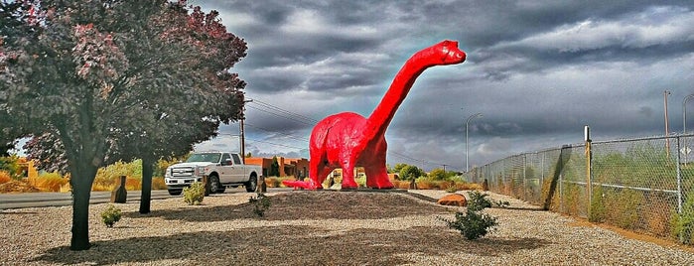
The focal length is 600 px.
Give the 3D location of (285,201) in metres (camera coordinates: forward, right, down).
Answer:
(17.08, -1.75, 1.96)

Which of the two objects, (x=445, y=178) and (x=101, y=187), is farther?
(x=445, y=178)

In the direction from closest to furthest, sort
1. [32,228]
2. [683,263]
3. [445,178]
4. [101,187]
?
[683,263]
[32,228]
[101,187]
[445,178]

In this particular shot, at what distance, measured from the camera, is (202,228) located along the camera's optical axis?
40.8 feet

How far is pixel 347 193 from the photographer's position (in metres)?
17.9

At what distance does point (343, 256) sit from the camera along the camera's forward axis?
28.2 ft

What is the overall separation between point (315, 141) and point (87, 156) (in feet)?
36.3

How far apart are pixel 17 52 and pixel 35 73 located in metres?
0.41

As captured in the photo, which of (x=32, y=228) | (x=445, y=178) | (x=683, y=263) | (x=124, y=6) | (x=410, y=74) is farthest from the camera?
(x=445, y=178)

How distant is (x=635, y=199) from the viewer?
39.2 ft

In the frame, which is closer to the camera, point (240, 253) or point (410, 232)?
point (240, 253)

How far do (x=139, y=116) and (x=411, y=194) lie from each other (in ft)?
39.4

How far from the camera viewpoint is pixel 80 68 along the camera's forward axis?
29.0ft

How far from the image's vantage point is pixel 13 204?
19.2 meters

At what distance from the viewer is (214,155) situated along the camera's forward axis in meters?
27.4

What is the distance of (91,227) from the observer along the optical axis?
1271cm

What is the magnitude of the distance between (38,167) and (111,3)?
24.5ft

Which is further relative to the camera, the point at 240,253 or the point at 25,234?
the point at 25,234

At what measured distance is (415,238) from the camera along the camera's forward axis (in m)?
10.4

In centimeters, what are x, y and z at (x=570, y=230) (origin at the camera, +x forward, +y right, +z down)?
(1187, 440, 193)

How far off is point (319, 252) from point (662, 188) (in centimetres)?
655

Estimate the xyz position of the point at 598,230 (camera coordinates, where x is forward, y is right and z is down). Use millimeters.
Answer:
(11875, 4953, 1928)

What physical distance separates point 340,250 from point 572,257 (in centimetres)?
338
